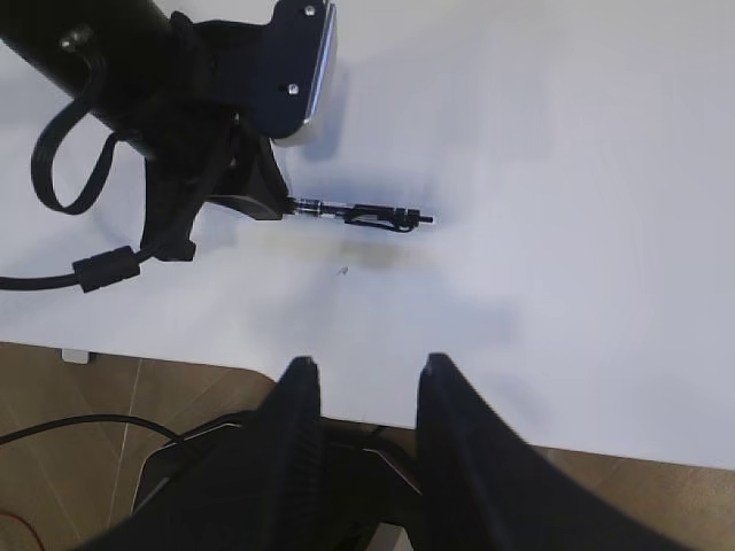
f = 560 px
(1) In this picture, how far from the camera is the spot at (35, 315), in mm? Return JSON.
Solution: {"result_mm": 414}
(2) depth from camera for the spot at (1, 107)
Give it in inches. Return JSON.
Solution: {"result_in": 18}
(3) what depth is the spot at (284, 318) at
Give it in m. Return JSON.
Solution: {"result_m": 0.38}
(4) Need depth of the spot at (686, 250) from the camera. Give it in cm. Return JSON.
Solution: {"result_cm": 35}
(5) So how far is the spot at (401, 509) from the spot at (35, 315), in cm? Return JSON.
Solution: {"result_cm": 72}
